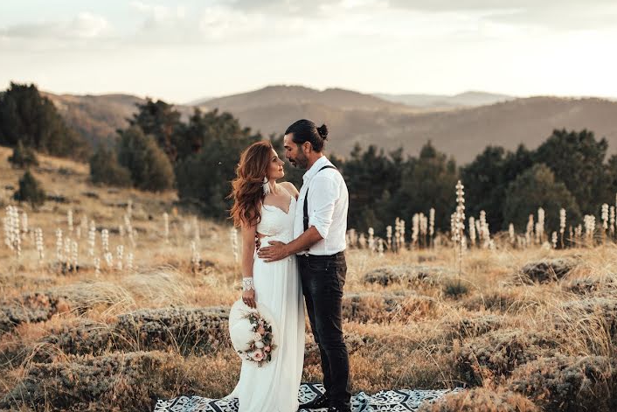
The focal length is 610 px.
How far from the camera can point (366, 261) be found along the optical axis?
38.9 feet

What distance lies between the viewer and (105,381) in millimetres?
5980

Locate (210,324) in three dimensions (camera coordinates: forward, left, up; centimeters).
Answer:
(767, 124, -150)

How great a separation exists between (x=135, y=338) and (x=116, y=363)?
1251 millimetres

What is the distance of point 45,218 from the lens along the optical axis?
27392mm

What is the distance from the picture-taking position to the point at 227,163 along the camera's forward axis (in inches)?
1451

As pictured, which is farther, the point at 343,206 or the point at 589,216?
the point at 589,216

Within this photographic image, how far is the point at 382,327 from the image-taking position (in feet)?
24.7

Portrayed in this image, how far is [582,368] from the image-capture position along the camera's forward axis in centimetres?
527

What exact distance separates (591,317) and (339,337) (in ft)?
9.61

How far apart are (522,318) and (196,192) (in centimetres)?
3274

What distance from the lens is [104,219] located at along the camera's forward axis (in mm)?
29857

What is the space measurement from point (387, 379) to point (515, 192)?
22.2 metres

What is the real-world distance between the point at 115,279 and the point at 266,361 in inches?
254

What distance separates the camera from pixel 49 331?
7.96 metres

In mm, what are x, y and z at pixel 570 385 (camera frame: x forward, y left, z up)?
(5190, -2230, -1526)

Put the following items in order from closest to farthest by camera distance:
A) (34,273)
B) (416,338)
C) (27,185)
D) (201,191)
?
(416,338) < (34,273) < (27,185) < (201,191)

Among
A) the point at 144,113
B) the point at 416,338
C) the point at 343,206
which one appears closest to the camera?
the point at 343,206

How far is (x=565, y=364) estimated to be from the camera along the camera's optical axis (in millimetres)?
5514

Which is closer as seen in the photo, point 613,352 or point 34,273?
point 613,352

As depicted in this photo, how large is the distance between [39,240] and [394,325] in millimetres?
7411

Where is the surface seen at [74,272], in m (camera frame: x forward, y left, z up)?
(12.13, 4.69, -1.33)

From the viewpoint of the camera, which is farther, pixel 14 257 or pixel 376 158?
pixel 376 158
